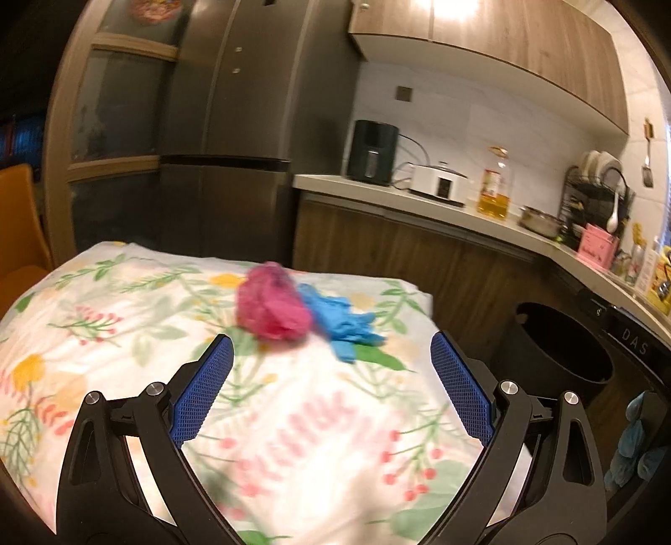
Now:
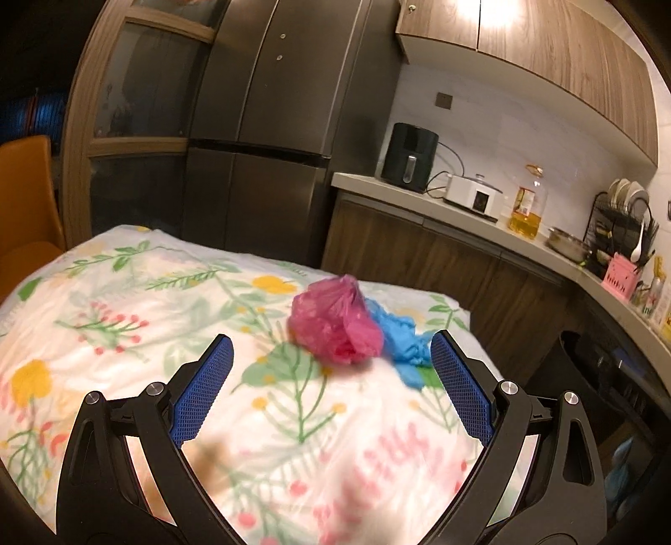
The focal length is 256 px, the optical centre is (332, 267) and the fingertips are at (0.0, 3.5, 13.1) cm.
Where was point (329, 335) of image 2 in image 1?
[263, 315]
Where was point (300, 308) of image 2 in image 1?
[241, 295]
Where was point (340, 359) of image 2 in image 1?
[271, 335]
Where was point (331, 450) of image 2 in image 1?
[259, 413]
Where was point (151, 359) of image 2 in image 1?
[123, 344]
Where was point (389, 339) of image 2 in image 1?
[321, 318]
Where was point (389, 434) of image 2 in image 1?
[315, 401]
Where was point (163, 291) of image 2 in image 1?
[135, 293]
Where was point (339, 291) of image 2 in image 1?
[265, 275]
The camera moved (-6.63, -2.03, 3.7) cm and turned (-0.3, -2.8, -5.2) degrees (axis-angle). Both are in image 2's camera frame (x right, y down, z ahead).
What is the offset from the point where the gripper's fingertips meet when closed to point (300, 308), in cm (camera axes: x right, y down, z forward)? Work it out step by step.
In image 1: (241, 295)
Lens distortion: too large to triangulate
Depth ≈ 26.7 cm
Right of the camera = (x − centre x) × depth ÷ focal length = (300 − 332) × 26.7 ÷ 256 = -3.3 cm
Down from the camera = (y − centre y) × depth ÷ focal length = (308 − 267) × 26.7 ÷ 256 = 4.3 cm
Offset = (right, down, depth) − fingertips = (-3.3, 4.3, 26.7) − (0.0, 3.5, 13.1) = (-3.3, 0.8, 13.6) cm
If I closed now, would that point be between the fingertips? no
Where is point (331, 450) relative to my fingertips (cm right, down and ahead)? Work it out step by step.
In image 1: (259, 413)
Lens distortion: too large to triangulate
Depth ≈ 16.4 cm
Right of the camera ≈ -0.1 cm
Down from the camera ≈ 14.5 cm
Offset = (right, down, depth) − fingertips = (-0.1, 14.5, 16.4) − (0.0, 3.5, 13.1) = (-0.1, 11.0, 3.3) cm
If I closed now, would that point be between the fingertips? no
